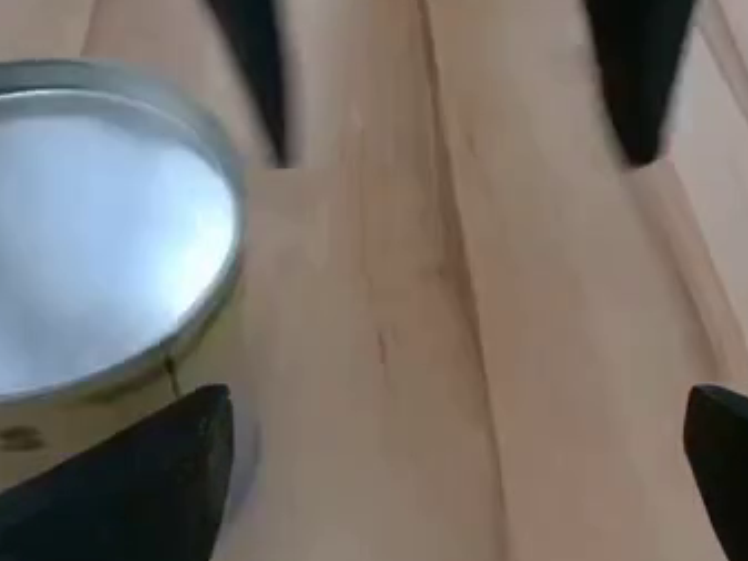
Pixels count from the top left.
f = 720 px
The photo places the can at a depth of 4.1 in.
In the plane perpendicular to the gripper's axis, the tool must move to align with the can by 2.7 in to the left and 1.0 in up.
